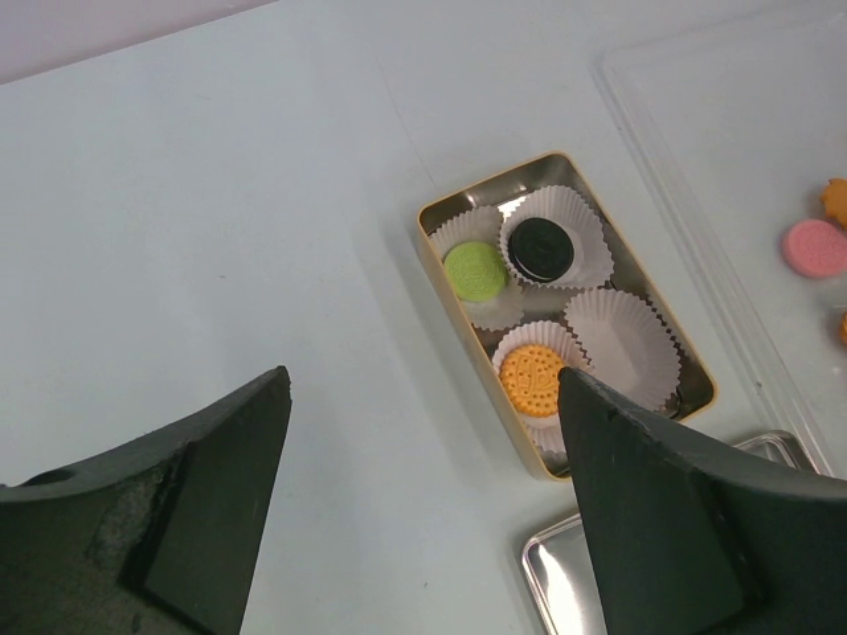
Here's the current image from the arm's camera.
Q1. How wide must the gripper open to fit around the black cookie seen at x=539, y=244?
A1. 4.5 cm

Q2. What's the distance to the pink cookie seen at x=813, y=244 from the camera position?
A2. 36.7 cm

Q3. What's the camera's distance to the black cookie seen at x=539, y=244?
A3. 35.6 cm

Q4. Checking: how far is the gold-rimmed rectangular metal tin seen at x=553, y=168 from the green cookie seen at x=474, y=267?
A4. 8.6 cm

